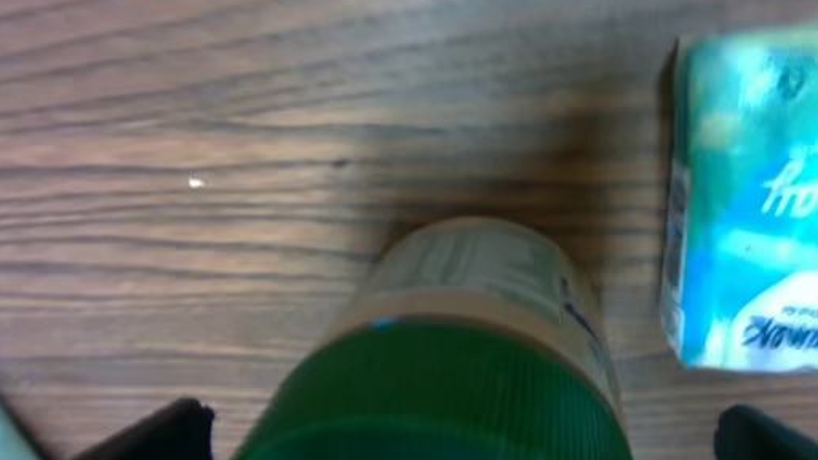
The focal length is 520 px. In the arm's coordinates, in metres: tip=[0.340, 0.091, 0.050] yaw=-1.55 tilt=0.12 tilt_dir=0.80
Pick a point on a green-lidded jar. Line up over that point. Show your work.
Green-lidded jar: at (441, 424)
Where the gripper would land: (495, 295)
Error right in the image ~ -0.003 m
Error up in the image ~ 0.021 m (measured in the arm's xy plane; from this camera angle, the point appears below the landing spot)
Image right, in the arm's axes = (cos(yaw), sin(yaw)) = (cos(-1.55), sin(-1.55)) = (0.021, -1.000)
Image up, in the arm's axes = (-sin(yaw), cos(yaw)) = (1.000, 0.021)
Move = error right * image right + error up * image up = -0.003 * (0.021, -1.000) + 0.021 * (1.000, 0.021) = (0.021, 0.003) m
New position = tip + move = (0.340, 0.091) + (0.021, 0.003) = (0.361, 0.094) m
Distance to move = sqrt(0.021**2 + 0.003**2) = 0.021 m
Already lined up (within 0.02 m)? 0.021 >= 0.02, so no
